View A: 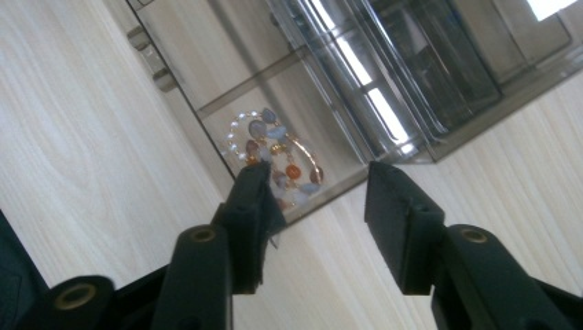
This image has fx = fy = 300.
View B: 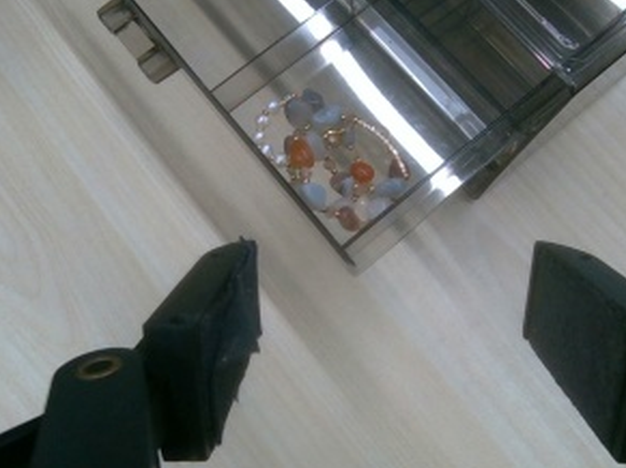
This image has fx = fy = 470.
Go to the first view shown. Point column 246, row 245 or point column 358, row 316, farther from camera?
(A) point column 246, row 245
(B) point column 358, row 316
(B)

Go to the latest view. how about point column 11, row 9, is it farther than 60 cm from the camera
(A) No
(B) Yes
(A)

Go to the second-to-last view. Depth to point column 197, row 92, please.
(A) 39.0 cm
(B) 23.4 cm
(B)

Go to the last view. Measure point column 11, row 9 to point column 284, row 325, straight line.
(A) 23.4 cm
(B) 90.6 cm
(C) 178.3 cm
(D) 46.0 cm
(A)

